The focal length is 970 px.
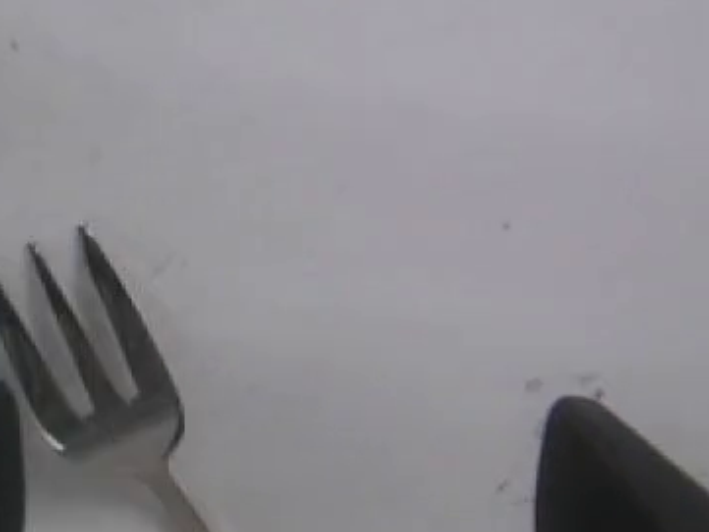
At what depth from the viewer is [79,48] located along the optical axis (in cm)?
14.0

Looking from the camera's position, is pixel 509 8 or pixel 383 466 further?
pixel 383 466

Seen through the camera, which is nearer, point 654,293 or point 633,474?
point 633,474

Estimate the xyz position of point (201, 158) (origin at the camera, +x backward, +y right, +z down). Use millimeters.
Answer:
(-156, -25, -18)

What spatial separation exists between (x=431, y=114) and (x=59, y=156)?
62 millimetres

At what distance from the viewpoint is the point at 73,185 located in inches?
5.96

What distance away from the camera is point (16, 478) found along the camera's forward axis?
0.106 meters

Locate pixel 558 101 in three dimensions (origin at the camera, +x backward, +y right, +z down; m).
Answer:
(-0.174, 0.036, -0.029)

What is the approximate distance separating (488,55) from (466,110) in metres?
0.010

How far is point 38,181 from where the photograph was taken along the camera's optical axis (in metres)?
0.149

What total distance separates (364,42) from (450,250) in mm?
47

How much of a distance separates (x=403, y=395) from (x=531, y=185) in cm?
5.1

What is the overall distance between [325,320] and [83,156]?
2.25 inches

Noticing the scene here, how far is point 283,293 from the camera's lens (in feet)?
0.579

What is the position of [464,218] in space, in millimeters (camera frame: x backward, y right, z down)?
(-181, 20, -9)

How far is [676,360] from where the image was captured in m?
0.224

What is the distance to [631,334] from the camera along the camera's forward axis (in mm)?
214

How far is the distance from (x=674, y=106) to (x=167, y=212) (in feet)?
0.313

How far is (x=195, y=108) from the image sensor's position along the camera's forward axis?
0.151m

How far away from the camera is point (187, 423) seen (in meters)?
0.182

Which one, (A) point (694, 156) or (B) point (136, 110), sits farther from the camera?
(A) point (694, 156)

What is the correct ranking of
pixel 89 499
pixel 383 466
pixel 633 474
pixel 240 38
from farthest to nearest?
1. pixel 383 466
2. pixel 89 499
3. pixel 240 38
4. pixel 633 474

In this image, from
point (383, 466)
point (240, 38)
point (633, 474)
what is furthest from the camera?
point (383, 466)
